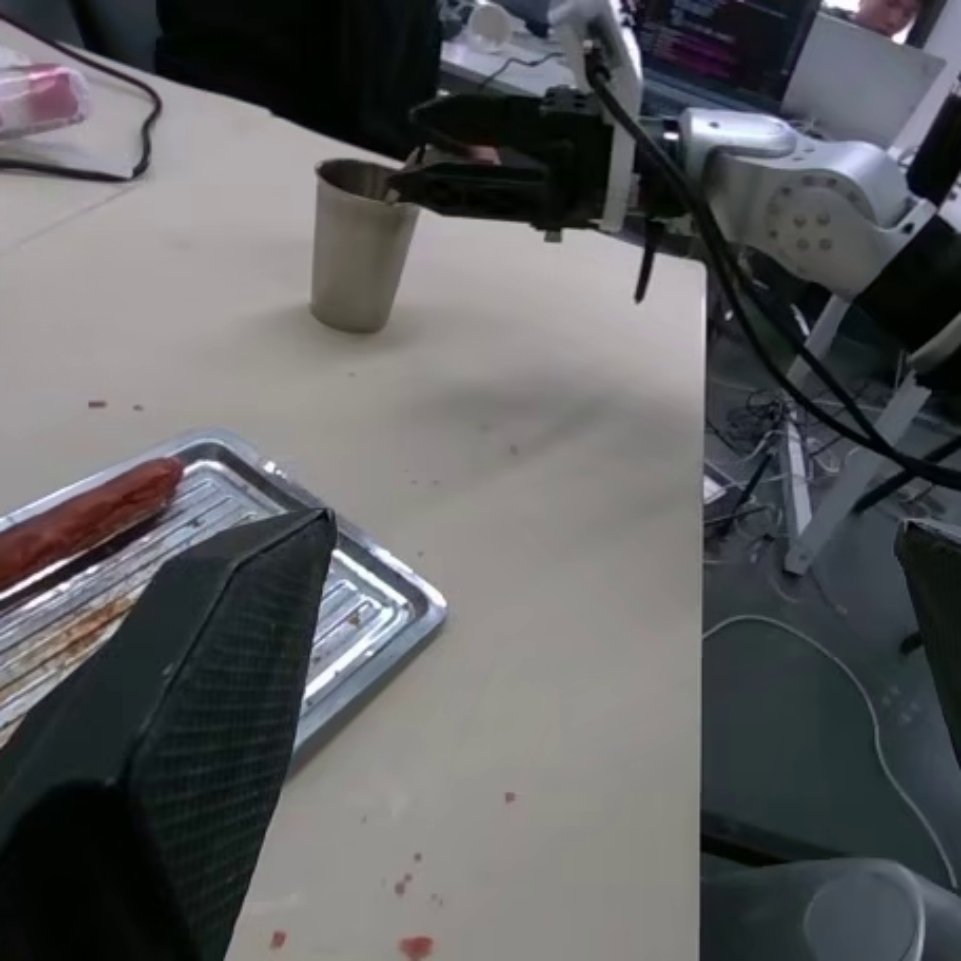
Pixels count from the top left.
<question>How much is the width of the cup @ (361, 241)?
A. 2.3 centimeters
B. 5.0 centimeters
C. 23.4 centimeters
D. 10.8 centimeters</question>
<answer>B</answer>
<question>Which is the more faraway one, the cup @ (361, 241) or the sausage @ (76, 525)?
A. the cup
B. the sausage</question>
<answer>A</answer>
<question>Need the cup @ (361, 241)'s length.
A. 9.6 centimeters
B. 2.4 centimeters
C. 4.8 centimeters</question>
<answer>A</answer>
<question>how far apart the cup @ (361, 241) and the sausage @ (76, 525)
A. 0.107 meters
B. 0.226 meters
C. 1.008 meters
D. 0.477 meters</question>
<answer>B</answer>
